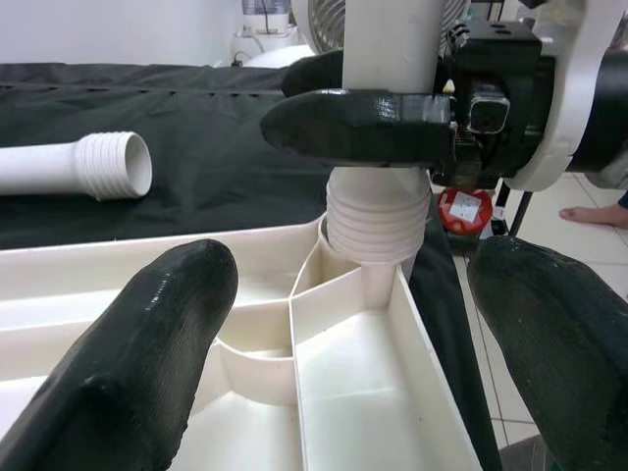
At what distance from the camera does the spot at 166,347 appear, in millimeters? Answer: around 63 mm
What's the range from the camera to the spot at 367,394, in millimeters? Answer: around 173 mm
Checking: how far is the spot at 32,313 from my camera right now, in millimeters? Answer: around 213 mm
